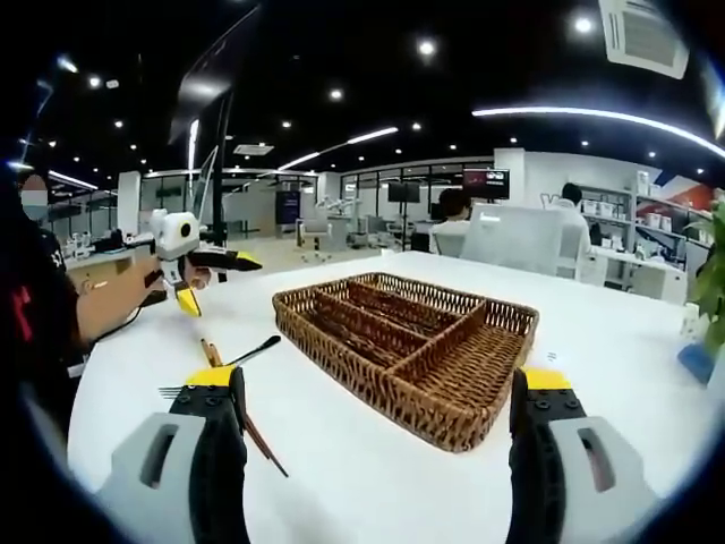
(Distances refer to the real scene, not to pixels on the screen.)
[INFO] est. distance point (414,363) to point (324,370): 0.11 m
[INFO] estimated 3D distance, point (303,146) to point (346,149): 1.06 m
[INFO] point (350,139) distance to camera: 4.77 m
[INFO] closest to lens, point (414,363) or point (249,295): point (414,363)
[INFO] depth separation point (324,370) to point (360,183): 5.36 m
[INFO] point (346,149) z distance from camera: 5.38 m
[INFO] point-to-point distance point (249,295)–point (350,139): 5.13 m
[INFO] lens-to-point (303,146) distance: 5.03 m
